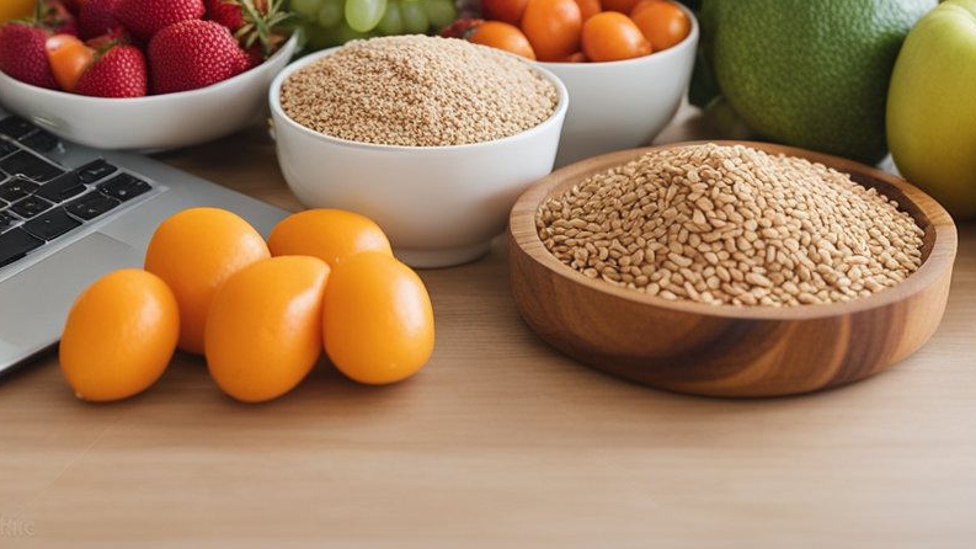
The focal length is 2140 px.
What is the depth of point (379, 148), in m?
0.989
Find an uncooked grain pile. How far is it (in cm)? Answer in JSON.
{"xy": [731, 230], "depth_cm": 92.7}
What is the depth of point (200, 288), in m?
0.924
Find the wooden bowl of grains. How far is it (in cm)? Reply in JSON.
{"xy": [731, 266], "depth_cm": 91.5}
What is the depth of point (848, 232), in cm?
93.9
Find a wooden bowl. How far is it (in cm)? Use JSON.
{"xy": [730, 329], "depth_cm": 88.7}
